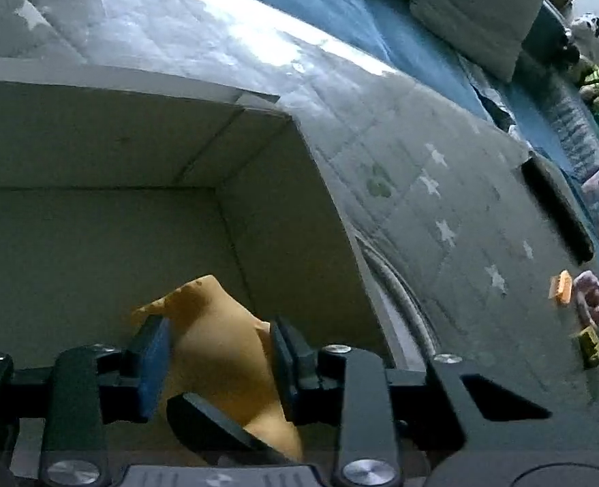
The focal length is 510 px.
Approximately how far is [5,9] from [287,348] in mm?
250

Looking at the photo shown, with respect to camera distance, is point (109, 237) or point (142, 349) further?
point (109, 237)

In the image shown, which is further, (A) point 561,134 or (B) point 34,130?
(A) point 561,134

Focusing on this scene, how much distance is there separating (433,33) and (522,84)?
25.36 inches

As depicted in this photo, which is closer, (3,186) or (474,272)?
(3,186)

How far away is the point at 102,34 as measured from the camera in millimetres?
268

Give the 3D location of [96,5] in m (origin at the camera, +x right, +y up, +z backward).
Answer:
(-0.124, 0.150, -0.275)

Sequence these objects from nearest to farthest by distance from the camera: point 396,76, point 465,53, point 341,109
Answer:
point 341,109
point 396,76
point 465,53

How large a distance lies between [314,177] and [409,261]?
15.3cm

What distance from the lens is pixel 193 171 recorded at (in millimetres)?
233

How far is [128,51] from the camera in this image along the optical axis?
27.4 centimetres

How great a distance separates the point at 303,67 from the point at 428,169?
0.137m

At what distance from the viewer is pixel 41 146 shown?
0.553 feet

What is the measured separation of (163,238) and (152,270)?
0.018 m

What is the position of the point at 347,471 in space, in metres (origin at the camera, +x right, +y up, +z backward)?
(0.007, -0.032, -0.066)

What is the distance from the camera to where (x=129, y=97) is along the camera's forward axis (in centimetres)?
16.7

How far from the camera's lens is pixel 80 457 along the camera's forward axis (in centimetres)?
6.2

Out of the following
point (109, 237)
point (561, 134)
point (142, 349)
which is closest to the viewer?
point (142, 349)

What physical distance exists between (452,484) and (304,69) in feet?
1.185

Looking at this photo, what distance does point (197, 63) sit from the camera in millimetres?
306

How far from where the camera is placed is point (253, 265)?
24.4cm

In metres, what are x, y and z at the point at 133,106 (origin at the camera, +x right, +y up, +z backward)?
(-0.059, 0.049, -0.172)

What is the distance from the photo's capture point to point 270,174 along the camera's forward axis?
233mm
